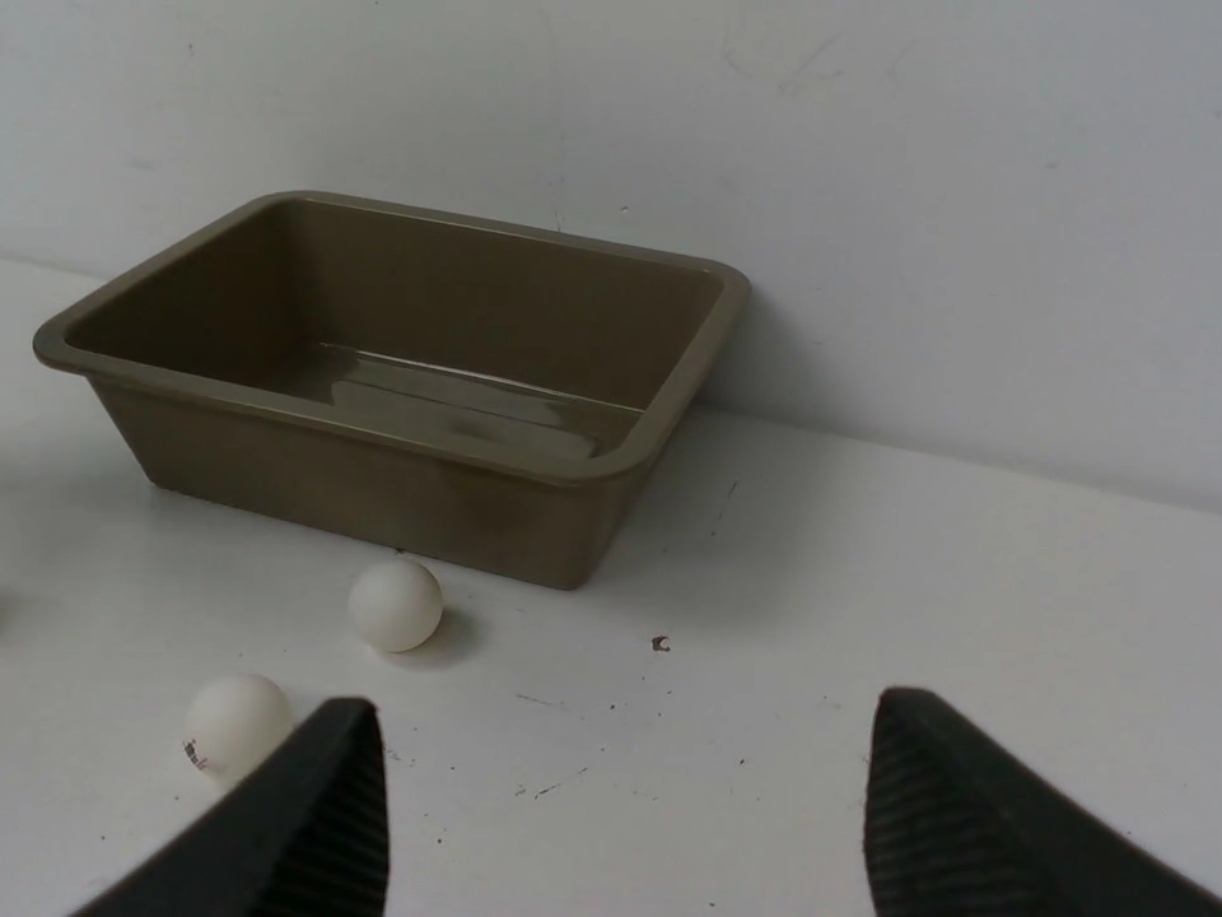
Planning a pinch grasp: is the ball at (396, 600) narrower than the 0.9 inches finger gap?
No
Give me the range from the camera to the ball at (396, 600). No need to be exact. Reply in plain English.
Roughly 20 inches from the viewpoint.
